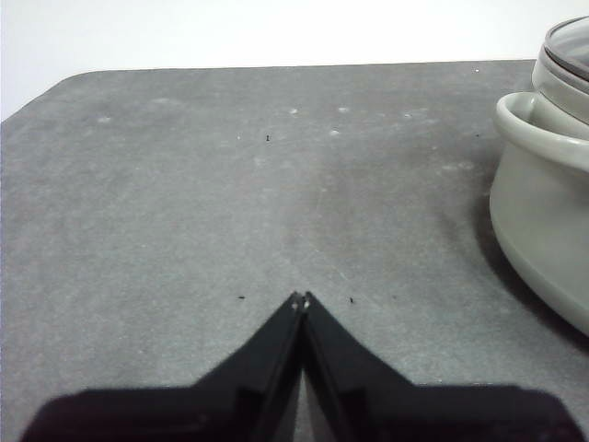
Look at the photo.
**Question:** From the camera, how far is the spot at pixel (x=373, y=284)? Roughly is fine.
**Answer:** Estimated at 29 cm.

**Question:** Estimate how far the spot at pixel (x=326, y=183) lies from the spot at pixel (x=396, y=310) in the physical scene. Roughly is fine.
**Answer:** It's about 16 cm.

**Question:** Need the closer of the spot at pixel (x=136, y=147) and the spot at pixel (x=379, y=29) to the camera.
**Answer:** The spot at pixel (x=136, y=147).

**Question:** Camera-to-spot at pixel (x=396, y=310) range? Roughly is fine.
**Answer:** 27 cm from the camera.

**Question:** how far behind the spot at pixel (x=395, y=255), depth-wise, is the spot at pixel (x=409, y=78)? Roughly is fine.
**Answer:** 33 cm behind.

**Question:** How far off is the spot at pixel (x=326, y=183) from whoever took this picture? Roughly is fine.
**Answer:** That's 39 cm.

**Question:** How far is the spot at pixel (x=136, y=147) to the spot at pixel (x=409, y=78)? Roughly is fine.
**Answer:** ~41 cm

